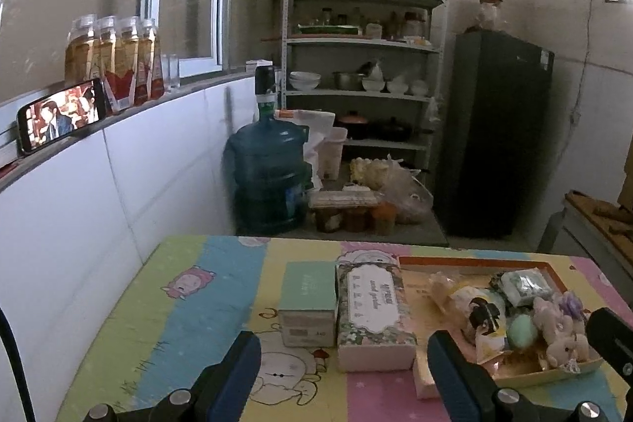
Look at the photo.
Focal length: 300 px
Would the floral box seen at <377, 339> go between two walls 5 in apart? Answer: yep
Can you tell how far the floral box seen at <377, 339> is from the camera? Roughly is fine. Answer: approximately 30 cm
